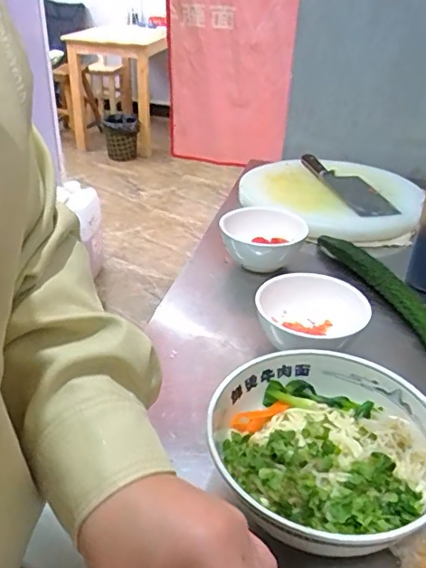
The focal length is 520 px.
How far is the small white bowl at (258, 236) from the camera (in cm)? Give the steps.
Edge pixels: (221, 233), (308, 233)
True size ≈ 14.2 cm
Apparent size = 308 - 221 = 87 px
Depth = focal length × true size / apparent size = 520 × 14.2 / 87 = 84.9 cm
